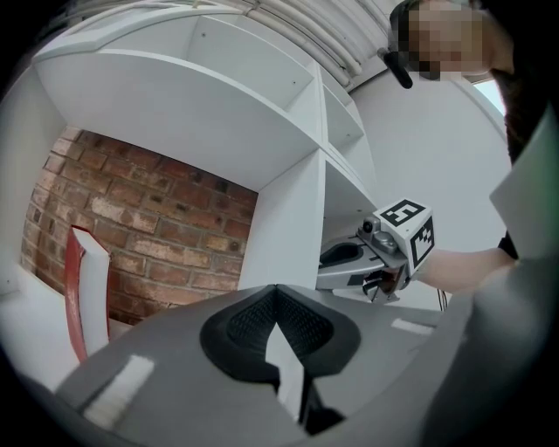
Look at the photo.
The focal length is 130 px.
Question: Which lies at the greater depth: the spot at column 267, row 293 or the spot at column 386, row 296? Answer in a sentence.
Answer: The more distant is the spot at column 386, row 296.

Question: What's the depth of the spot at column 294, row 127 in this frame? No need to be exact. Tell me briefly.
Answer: 0.16m, roughly.

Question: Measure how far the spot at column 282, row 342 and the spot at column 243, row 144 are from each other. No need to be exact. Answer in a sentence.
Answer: I get 0.31m.

